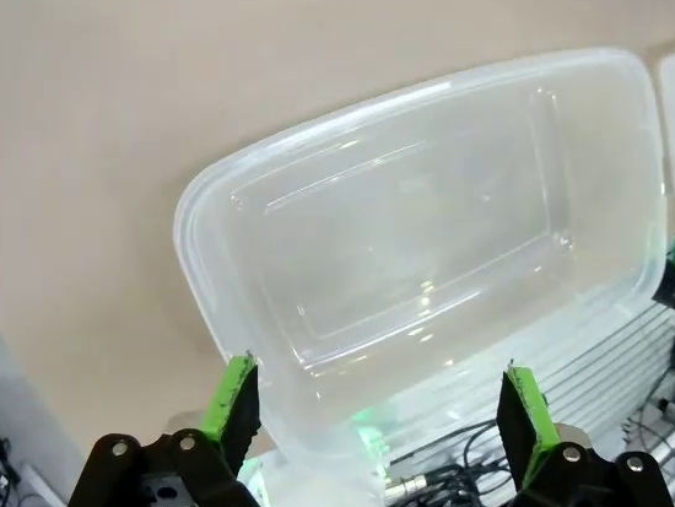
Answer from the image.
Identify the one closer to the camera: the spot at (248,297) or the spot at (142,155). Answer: Between the spot at (248,297) and the spot at (142,155), the lens is nearest to the spot at (142,155).
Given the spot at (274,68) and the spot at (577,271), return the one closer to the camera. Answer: Between the spot at (274,68) and the spot at (577,271), the one closer to the camera is the spot at (274,68).
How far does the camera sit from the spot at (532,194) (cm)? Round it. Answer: The photo places the spot at (532,194) at a depth of 36 centimeters.
